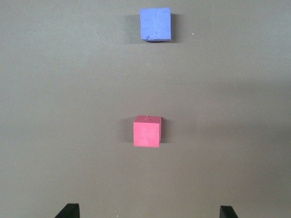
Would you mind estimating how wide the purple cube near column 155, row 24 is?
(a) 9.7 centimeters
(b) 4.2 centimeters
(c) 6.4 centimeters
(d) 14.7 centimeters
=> (c)
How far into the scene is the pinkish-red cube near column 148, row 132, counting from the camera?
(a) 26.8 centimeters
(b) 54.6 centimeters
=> (b)
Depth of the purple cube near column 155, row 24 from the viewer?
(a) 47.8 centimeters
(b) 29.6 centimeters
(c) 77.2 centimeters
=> (a)
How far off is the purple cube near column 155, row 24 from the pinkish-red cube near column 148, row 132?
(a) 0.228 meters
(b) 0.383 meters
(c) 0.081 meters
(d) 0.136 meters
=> (a)
